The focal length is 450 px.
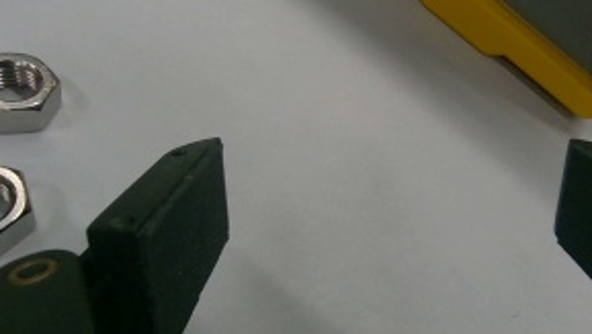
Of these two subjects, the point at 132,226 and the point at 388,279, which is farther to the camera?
the point at 388,279

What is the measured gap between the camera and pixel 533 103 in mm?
246

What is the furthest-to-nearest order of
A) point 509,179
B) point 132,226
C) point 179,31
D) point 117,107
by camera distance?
point 509,179 → point 179,31 → point 117,107 → point 132,226

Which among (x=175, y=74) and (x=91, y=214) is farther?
(x=175, y=74)

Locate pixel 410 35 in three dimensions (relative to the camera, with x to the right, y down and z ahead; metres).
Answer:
(0.063, -0.072, 0.235)

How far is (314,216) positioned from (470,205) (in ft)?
0.244

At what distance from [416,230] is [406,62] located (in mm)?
94

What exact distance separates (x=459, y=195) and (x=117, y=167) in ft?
0.440

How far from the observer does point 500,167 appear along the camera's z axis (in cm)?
20.8

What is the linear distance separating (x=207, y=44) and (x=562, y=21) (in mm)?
185

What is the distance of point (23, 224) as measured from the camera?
4.80 inches

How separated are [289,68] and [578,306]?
0.529 feet

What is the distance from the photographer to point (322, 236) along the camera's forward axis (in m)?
0.157

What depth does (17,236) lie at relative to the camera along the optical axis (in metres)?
0.123

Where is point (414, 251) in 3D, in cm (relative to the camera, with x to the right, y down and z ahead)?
(4.5, 3.2, 16.7)

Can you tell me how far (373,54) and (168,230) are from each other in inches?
6.56

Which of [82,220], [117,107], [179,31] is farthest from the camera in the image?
[179,31]

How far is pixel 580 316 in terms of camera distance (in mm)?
178

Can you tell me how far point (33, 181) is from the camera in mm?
135

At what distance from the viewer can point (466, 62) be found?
0.241m

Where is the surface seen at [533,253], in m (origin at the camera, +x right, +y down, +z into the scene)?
(0.105, 0.038, 0.187)

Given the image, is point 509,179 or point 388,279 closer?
point 388,279

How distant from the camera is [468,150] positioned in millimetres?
206
